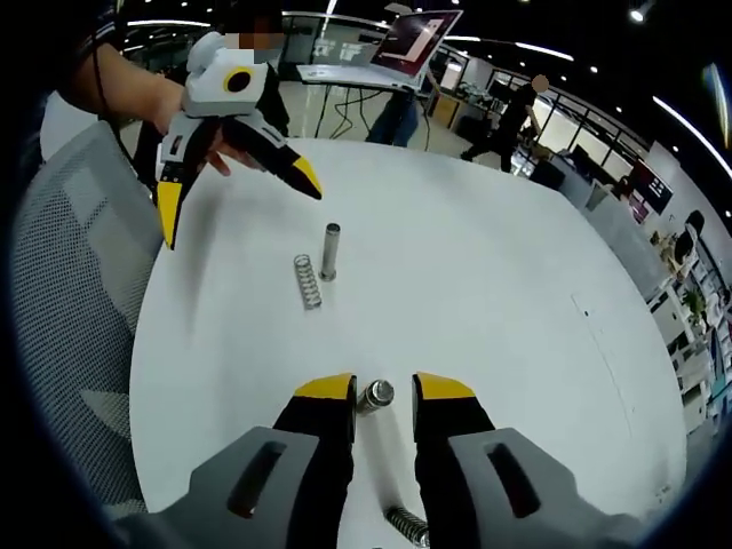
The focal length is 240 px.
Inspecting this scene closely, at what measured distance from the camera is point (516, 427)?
0.16 m

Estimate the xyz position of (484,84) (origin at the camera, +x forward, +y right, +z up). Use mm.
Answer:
(3708, 2391, 4129)

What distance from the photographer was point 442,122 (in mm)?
3849

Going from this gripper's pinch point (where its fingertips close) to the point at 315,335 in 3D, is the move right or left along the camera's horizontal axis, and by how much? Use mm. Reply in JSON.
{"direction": "left", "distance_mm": 52}

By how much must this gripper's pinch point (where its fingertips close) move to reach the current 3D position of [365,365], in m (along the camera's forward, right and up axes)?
(0.053, -0.012, -0.010)

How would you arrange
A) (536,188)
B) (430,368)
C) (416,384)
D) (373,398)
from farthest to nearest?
1. (536,188)
2. (430,368)
3. (373,398)
4. (416,384)

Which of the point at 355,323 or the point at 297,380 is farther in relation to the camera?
the point at 355,323

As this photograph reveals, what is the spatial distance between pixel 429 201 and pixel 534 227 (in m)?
0.27

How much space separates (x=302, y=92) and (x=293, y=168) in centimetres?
454.0

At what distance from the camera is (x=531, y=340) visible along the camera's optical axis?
0.23 m

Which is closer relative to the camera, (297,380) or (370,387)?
(370,387)

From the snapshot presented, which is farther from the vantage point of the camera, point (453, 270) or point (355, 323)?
point (453, 270)

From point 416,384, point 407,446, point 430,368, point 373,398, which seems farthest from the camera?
point 430,368

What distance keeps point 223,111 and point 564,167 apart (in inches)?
186.86

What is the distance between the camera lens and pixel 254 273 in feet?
0.69

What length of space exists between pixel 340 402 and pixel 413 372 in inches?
4.56

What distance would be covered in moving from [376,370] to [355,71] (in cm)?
68.8

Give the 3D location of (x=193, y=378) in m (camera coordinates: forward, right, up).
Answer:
(0.132, -0.137, -0.080)

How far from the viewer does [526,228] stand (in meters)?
0.42

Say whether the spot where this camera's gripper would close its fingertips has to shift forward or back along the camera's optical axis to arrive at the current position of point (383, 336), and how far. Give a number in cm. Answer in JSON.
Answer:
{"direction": "forward", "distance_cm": 7.4}

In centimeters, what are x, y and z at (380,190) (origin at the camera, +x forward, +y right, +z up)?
(36.2, 0.8, 12.7)

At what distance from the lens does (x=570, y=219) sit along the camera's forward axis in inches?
23.58

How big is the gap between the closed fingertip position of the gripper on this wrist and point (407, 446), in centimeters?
6.7

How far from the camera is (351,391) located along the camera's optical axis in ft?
0.30

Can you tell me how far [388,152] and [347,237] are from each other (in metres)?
0.31

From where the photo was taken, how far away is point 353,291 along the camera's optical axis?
224mm

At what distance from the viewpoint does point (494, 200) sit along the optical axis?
1.508 ft
